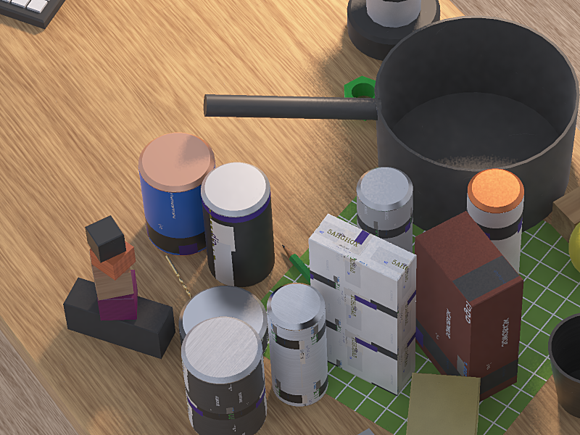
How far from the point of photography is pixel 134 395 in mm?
2348

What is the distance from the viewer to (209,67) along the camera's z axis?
259.6 centimetres

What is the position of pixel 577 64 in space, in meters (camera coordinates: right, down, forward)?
(0.423, -0.225, 3.642)

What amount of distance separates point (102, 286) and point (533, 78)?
51.0 centimetres

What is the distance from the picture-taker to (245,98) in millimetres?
2386

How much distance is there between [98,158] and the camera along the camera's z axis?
2.526 m

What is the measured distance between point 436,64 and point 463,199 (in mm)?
187

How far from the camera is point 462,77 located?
2.540 meters

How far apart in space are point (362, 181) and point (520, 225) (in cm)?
15.7

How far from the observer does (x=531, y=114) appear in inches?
99.86

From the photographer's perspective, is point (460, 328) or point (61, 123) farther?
point (61, 123)

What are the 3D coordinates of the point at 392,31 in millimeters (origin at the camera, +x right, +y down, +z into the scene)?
(107, -193, 2572)

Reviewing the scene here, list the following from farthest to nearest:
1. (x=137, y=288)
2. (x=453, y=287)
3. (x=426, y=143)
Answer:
(x=426, y=143), (x=137, y=288), (x=453, y=287)

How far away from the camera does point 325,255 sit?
2.225 m

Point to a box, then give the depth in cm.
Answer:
(467,304), 220.1 cm

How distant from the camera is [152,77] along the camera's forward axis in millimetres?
2591

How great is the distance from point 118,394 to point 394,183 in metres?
0.329

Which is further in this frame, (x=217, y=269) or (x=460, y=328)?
(x=217, y=269)
